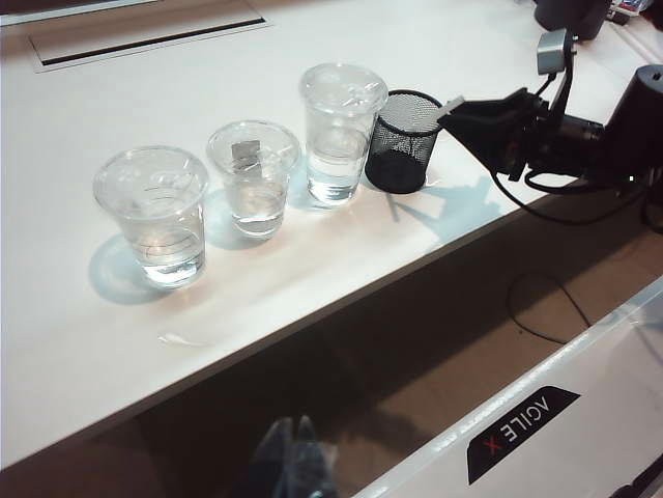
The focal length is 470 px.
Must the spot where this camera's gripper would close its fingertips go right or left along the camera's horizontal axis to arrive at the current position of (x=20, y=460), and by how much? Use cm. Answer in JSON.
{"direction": "left", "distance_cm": 24.9}

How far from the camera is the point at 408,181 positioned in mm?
609

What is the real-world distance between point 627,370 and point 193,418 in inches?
36.97

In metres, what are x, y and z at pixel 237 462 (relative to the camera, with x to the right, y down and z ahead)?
(-0.232, 0.479, 1.069)

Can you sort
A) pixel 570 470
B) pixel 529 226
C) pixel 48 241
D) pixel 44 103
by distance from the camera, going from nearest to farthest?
pixel 570 470 < pixel 48 241 < pixel 44 103 < pixel 529 226

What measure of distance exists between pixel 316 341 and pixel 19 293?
86.2cm

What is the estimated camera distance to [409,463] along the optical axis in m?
0.417

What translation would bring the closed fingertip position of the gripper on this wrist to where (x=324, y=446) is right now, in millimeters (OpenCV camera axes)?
(-27, 422, 1012)

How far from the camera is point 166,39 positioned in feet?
2.586

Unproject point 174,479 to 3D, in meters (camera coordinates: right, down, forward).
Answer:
(-0.364, 0.503, 1.037)

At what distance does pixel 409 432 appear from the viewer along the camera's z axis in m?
1.147

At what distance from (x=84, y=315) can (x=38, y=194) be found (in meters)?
0.186

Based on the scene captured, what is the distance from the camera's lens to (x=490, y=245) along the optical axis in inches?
60.84

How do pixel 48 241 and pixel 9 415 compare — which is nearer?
pixel 9 415

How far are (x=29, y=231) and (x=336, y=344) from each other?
2.833 feet

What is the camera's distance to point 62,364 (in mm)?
432

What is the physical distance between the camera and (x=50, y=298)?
472 millimetres

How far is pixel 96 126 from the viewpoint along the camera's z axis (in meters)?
0.636

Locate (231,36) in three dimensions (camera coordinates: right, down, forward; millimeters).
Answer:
(-188, -369, 818)

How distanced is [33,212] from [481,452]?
537 mm

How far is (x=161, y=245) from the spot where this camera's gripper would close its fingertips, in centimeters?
37.7

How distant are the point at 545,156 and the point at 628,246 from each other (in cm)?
138.0

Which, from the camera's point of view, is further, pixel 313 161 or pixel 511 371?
pixel 511 371

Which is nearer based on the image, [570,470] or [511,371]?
[570,470]

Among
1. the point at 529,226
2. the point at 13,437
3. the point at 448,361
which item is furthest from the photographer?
the point at 529,226

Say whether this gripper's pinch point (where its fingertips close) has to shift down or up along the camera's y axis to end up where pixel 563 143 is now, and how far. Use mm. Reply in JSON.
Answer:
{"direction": "up", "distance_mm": 143}

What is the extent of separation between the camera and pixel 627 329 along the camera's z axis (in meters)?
0.532
